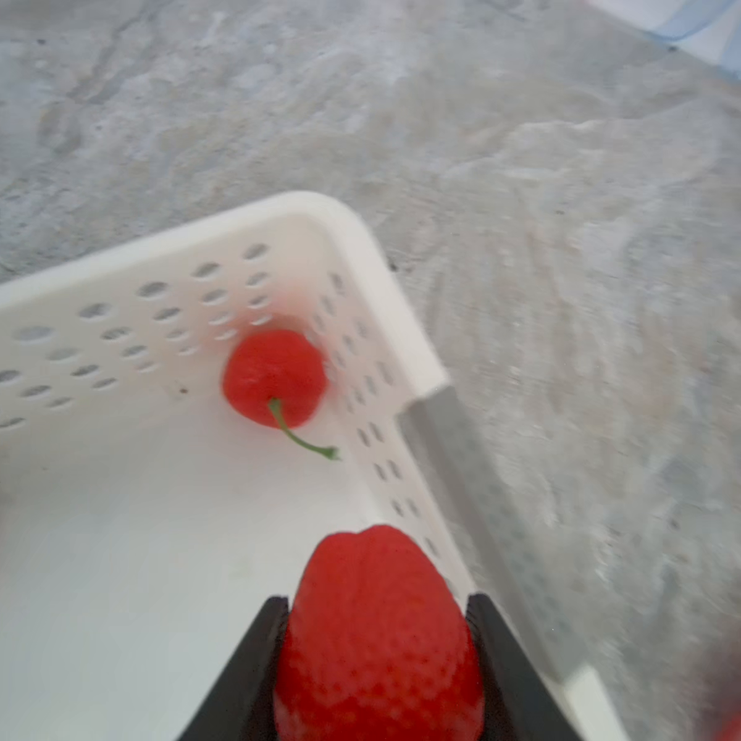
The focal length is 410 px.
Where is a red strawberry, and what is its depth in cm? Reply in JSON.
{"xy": [380, 670], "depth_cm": 6.9}
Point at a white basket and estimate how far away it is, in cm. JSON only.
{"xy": [128, 513], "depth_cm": 16.3}
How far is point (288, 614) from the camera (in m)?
0.096
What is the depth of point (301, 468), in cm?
18.4
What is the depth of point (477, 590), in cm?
12.8
